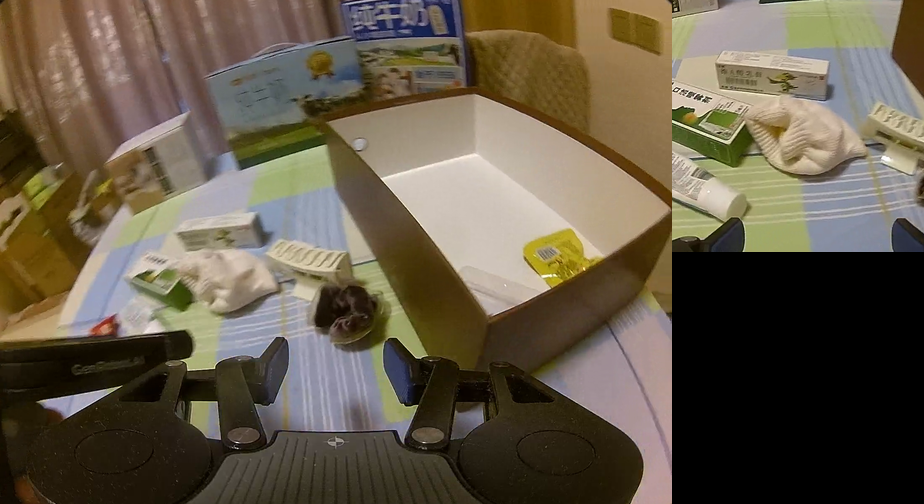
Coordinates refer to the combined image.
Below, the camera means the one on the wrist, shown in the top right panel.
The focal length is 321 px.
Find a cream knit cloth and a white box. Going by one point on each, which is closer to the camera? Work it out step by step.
Cream knit cloth: at (804, 140), depth ≈ 26.5 cm
White box: at (773, 74), depth ≈ 33.5 cm
Compare the depths: 26.5 < 33.5
Answer: cream knit cloth
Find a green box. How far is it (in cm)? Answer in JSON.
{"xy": [697, 121], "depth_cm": 28.3}
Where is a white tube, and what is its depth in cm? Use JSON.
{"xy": [686, 179], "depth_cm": 25.9}
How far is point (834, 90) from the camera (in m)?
0.371
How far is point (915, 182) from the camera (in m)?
0.294
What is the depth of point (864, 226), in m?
0.262
